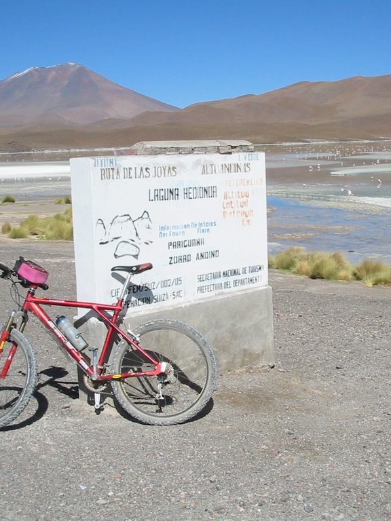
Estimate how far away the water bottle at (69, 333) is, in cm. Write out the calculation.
Edge pixels: (57, 317), (86, 349)
Real size: about 29.1 cm
Size in pixels = sqrt((86 - 57)^2 + (349 - 317)^2) = 43 px
Focal length: about 780 px
Distance from the camera = focal length * real size / size in pixels = 780 * 29.1 / 43 = 527.9 cm
